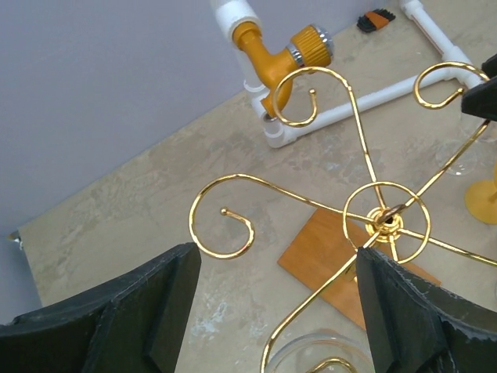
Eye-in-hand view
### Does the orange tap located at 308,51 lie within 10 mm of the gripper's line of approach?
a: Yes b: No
b

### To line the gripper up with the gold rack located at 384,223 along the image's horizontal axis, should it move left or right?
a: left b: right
b

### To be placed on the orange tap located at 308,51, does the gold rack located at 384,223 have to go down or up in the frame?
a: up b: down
a

